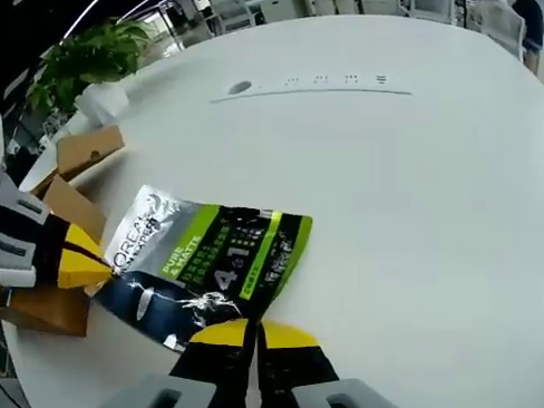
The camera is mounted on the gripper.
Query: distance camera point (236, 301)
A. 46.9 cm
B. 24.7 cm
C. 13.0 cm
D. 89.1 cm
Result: C.
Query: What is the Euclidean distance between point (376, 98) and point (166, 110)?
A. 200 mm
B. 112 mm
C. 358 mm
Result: C.
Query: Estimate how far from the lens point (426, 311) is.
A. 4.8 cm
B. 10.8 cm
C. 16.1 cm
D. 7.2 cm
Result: B.
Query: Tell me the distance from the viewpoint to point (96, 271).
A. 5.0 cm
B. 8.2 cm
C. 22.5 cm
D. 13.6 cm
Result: D.
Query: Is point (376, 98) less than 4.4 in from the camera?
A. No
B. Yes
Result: A.
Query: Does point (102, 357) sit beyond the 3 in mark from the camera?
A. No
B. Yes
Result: B.
